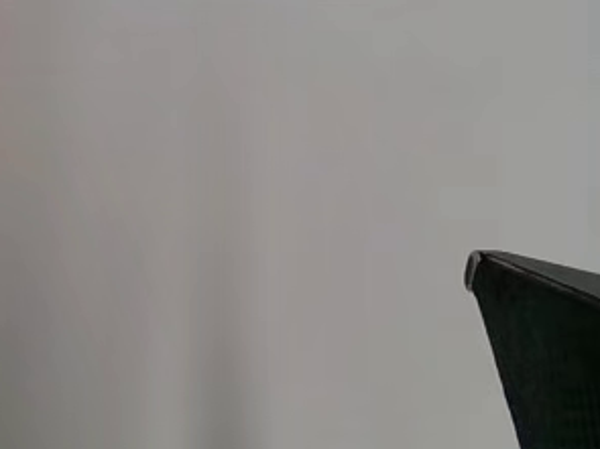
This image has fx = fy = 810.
camera-to-pixel x=511, y=405 distance: 0.10 m
pixel x=45, y=200 distance from lens: 0.20 m
3D distance between pixel x=33, y=228 and pixel x=511, y=405: 0.14 m
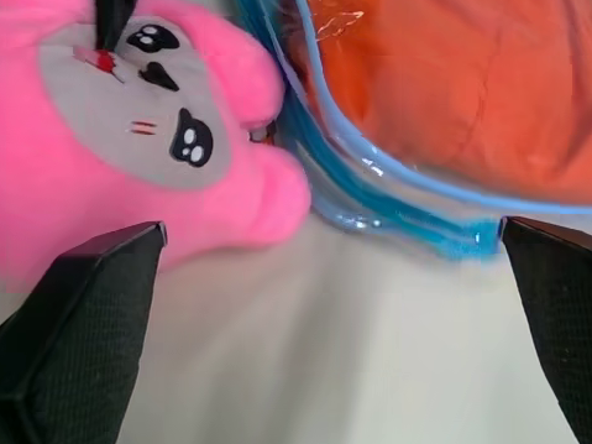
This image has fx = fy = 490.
camera-to-pixel x=488, y=9 distance: 0.18 m
pixel x=283, y=225 distance from lens: 0.15 m
3D distance between pixel x=554, y=186 and pixel x=576, y=428: 0.11 m
